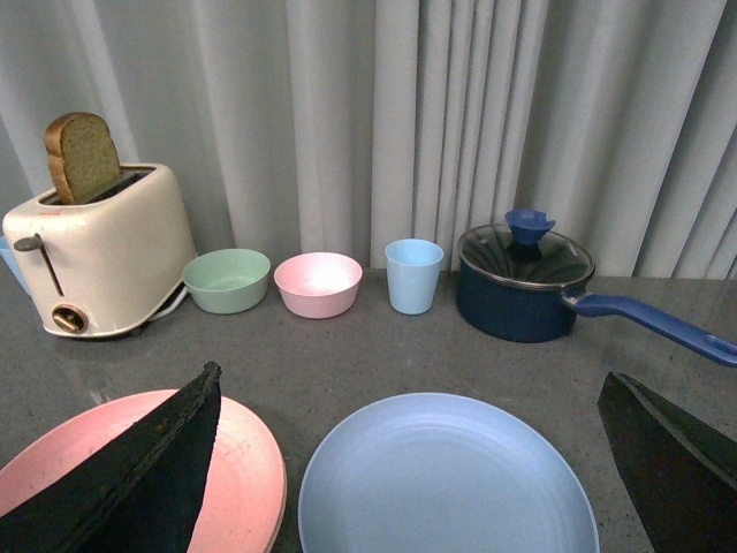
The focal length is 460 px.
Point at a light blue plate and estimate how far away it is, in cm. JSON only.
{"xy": [423, 472], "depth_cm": 40.1}
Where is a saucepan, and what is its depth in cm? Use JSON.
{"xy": [525, 273], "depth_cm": 54.1}
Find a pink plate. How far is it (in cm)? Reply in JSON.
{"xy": [242, 512], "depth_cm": 36.1}
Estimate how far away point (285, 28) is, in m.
0.578
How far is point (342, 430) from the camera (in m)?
0.409
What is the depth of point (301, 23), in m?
0.541
